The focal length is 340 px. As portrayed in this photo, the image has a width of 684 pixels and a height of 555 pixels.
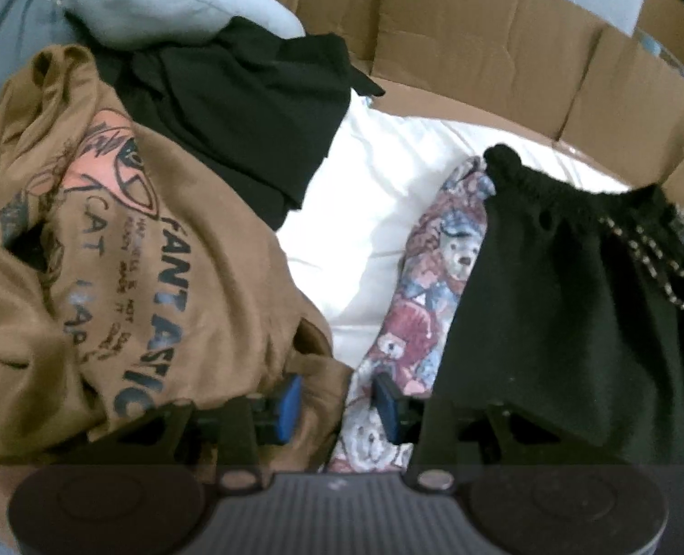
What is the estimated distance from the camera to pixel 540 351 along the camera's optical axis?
18.1 centimetres

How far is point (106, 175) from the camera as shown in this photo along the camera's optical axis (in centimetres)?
13.1

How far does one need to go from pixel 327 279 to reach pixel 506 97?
0.396 m

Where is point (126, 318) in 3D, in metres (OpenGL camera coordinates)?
(-0.088, -0.016, -0.116)

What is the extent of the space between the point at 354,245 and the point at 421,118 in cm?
19.4

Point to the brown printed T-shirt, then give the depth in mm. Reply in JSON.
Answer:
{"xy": [168, 272], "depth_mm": 131}

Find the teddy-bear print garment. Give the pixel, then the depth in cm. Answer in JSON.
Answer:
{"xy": [436, 272], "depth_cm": 18.6}

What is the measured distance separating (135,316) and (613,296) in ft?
1.038

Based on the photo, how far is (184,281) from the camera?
0.134 meters

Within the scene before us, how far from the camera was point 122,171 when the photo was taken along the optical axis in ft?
0.446

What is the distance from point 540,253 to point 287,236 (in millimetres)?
180

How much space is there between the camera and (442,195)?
21.5cm

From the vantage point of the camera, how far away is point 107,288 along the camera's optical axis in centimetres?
11.7

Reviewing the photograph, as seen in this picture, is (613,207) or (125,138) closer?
(125,138)

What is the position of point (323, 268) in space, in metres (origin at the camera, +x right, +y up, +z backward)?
(-0.012, 0.005, -0.206)

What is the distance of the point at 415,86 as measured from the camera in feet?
1.378

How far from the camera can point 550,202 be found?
0.780ft

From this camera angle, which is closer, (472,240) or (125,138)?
(125,138)

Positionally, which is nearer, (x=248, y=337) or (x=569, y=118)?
(x=248, y=337)
